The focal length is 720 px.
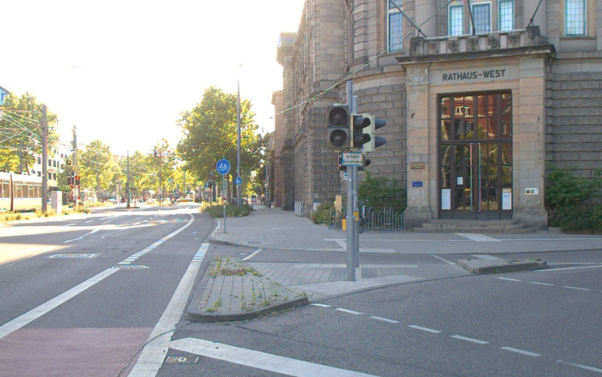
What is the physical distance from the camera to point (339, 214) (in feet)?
105

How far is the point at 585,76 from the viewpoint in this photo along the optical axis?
29.2m

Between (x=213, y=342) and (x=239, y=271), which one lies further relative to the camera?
(x=239, y=271)

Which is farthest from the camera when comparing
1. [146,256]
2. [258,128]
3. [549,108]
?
[258,128]

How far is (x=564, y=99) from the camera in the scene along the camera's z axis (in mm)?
29451

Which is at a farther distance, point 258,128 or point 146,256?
point 258,128

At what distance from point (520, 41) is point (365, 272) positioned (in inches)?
700

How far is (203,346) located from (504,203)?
24091 millimetres

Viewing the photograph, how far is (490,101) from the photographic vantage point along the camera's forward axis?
36616 millimetres

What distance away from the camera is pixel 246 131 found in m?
72.3

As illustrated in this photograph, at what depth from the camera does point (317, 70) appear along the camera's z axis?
40.4 meters

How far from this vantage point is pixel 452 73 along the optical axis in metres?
29.9

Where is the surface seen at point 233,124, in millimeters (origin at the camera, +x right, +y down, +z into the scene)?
(-6718, -6091, 71124)

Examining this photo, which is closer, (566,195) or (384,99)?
(566,195)

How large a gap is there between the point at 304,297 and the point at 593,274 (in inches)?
264

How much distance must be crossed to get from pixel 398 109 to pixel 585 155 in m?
8.07

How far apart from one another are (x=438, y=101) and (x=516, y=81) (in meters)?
3.30

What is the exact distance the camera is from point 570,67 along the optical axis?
29435 mm

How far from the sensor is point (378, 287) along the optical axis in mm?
12044

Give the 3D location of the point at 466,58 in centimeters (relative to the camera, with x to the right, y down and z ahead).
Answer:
(673, -502, 2914)

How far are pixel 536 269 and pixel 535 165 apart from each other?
14.4 metres

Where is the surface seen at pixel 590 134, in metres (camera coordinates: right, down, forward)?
(11.85, -2.09, 29.27)

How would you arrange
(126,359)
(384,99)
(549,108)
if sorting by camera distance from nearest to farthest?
(126,359) → (549,108) → (384,99)
